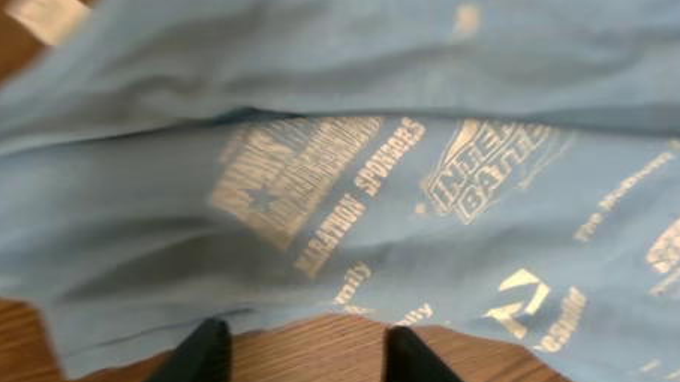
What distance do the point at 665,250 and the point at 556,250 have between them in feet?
0.239

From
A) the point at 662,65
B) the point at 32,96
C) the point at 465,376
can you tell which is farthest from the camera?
the point at 465,376

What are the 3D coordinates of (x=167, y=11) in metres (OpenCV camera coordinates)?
(-0.083, -0.086, 0.224)

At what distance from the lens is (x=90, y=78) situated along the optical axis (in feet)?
0.746

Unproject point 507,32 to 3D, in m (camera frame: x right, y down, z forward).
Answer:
(0.086, -0.083, 0.254)

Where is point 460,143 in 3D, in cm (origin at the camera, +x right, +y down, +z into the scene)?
(6.5, -2.6, 26.9)

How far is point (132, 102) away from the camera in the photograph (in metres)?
0.234

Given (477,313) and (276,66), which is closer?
(276,66)

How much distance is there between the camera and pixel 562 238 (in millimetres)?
297

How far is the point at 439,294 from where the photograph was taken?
0.295 meters

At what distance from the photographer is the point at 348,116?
254 mm

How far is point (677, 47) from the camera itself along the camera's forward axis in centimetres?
27.2

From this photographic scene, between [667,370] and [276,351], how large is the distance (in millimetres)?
262

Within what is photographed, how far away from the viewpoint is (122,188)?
0.246 metres

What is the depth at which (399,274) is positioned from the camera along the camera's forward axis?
28.6 cm

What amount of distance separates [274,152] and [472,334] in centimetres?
16.8

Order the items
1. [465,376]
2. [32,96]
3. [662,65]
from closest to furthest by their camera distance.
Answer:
1. [32,96]
2. [662,65]
3. [465,376]

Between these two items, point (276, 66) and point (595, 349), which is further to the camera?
point (595, 349)

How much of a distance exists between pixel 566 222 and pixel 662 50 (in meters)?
0.107

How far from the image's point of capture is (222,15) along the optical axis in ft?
0.751

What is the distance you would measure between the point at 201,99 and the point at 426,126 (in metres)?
0.118

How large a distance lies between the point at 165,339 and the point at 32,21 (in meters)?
0.180
